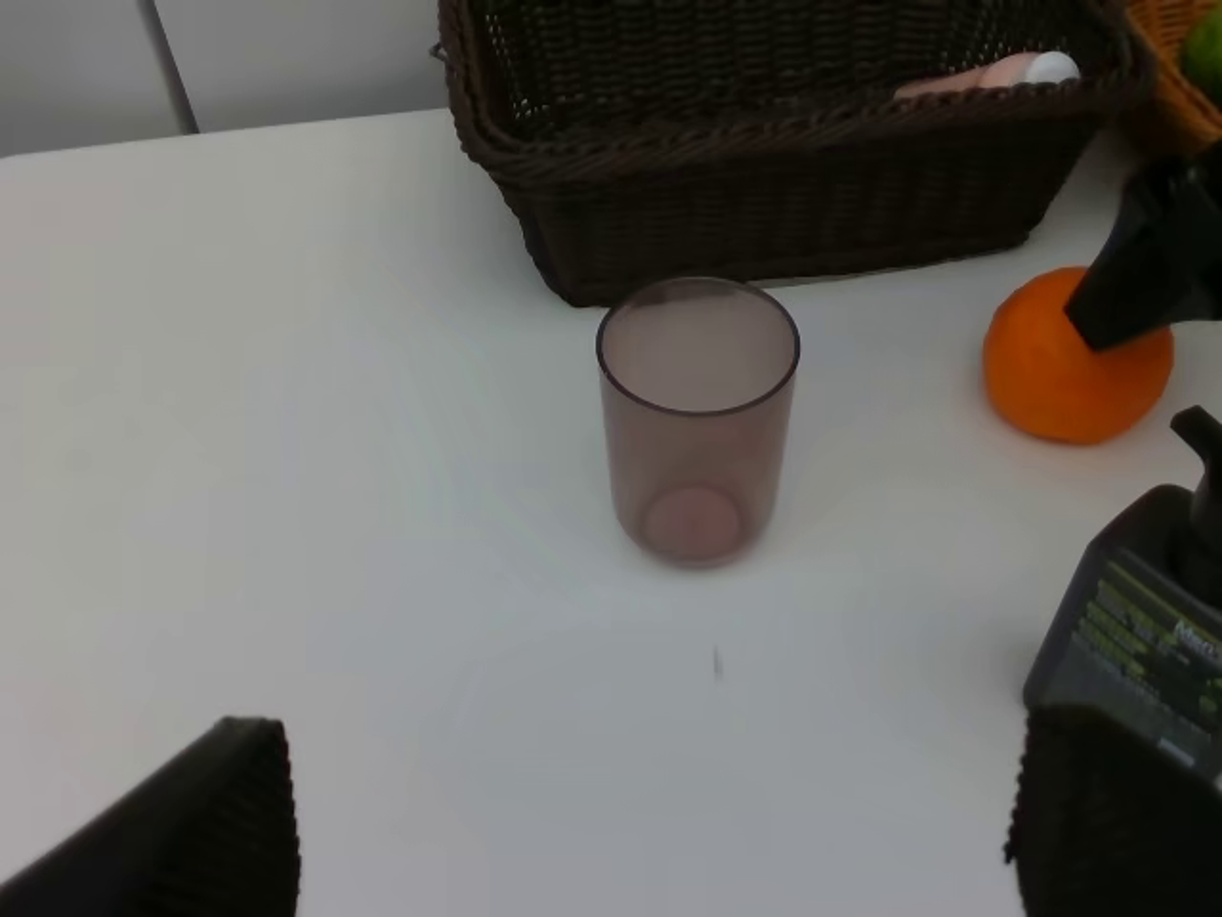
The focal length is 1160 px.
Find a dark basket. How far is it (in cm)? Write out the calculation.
Pixel: (659, 138)
Endpoints: (468, 152), (1079, 152)
Span in the image = 1079 - 468 = 611 px
True span ≈ 26.7 cm
Distance = focal length * true span / span in the image = 1160 * 26.7 / 611 = 50.7 cm
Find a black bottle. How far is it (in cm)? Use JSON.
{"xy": [1131, 650], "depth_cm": 34.8}
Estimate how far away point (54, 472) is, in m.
0.50
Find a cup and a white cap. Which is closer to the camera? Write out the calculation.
Cup: pixel (697, 352), depth ≈ 42.8 cm
White cap: pixel (1051, 67), depth ≈ 51.3 cm
Depths: 42.8 < 51.3
Answer: cup
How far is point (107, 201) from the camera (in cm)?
62.3
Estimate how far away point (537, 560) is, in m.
0.46
